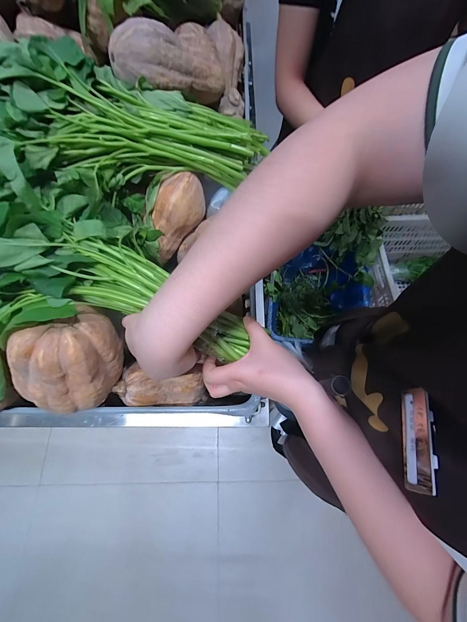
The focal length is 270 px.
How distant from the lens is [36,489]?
116.8cm

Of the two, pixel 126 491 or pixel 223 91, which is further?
pixel 126 491

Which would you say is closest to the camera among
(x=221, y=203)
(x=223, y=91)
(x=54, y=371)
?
(x=54, y=371)

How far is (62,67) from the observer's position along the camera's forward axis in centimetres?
32.5

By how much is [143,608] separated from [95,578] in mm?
234

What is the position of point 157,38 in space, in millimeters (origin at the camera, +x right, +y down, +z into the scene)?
(-115, -412, 402)

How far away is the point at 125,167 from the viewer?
1.266 ft

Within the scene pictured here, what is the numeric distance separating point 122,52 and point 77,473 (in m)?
1.48

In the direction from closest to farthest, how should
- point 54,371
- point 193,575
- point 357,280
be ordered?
point 54,371 < point 357,280 < point 193,575

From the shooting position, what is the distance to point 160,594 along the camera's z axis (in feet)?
3.65

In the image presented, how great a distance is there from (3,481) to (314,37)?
1907 mm

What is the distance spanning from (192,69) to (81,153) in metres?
0.27

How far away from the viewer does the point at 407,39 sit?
21.43 inches

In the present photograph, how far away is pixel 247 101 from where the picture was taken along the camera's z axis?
2.116 feet

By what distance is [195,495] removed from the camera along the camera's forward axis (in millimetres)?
1167

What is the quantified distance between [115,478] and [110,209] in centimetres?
122.8

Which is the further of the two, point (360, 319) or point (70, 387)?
point (360, 319)

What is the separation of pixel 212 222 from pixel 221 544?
4.302ft

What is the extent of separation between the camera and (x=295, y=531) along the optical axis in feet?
3.69

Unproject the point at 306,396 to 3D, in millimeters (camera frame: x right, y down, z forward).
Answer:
(74, 86, 267)

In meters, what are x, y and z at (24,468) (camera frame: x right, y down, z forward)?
(-0.963, 0.725, 1.225)

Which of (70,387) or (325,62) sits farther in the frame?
(325,62)

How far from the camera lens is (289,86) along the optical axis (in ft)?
2.00
